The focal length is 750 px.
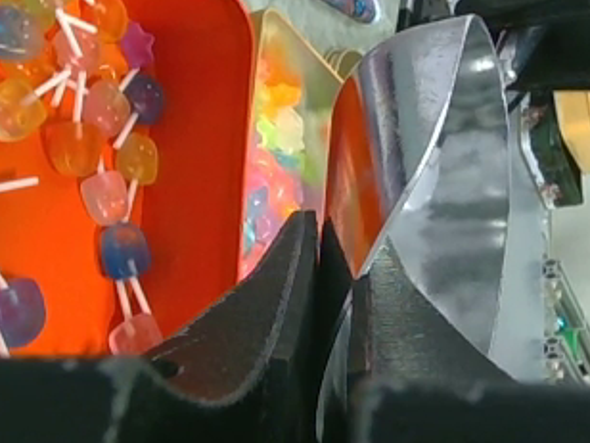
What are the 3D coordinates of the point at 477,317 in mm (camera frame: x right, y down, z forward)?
(39, 20, 159)

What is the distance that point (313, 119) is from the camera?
45.7cm

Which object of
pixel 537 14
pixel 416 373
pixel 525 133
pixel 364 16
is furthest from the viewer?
pixel 525 133

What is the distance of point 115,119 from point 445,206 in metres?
0.197

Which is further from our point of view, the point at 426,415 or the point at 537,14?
the point at 537,14

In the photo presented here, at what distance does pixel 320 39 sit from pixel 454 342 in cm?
45.5

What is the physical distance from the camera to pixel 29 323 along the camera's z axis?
0.273 metres

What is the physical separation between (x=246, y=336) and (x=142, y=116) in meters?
0.265

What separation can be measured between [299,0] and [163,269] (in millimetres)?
250

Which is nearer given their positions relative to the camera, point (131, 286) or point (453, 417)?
point (453, 417)

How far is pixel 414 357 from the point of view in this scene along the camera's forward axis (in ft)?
0.267

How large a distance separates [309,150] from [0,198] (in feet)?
0.703

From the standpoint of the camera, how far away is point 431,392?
0.110 feet

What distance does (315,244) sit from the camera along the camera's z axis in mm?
129

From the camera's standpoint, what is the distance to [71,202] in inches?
11.97

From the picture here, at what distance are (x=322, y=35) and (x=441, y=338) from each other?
1.508 feet

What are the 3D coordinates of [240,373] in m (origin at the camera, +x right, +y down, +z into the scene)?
(-0.005, 0.015, 0.076)

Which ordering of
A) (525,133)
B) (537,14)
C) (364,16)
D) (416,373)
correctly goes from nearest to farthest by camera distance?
(416,373), (537,14), (364,16), (525,133)

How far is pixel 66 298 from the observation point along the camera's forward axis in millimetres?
297

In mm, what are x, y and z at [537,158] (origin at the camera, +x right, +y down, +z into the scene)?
(342, -88, 1027)

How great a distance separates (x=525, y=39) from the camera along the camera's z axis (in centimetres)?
21.7

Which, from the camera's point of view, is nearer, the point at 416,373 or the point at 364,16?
the point at 416,373

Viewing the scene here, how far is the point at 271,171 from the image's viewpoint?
0.420 metres
